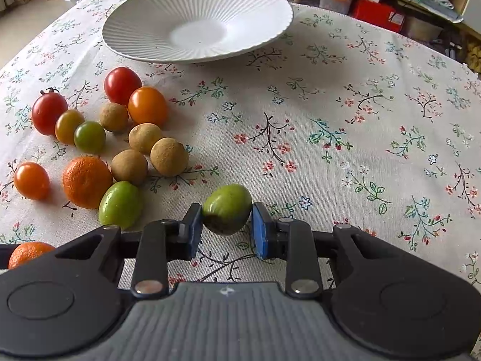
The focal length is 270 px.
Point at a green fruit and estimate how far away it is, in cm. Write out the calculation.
Location: (227, 207)
Edge pixels: (208, 228), (247, 189)
Span in pixels = √((247 − 208)² + (228 − 189)²) = 55 px
Actual span ≈ 3.0 cm
Depth = focal length × actual span ÷ span in pixels = 270 × 3.0 ÷ 55 = 14.7 cm
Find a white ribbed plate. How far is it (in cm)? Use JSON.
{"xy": [189, 20], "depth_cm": 30.0}
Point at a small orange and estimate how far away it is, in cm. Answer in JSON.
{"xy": [86, 178], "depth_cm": 15.5}
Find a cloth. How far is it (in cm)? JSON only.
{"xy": [339, 120], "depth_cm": 21.7}
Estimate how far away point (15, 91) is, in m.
0.256
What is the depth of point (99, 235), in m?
0.083
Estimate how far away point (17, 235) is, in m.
0.152
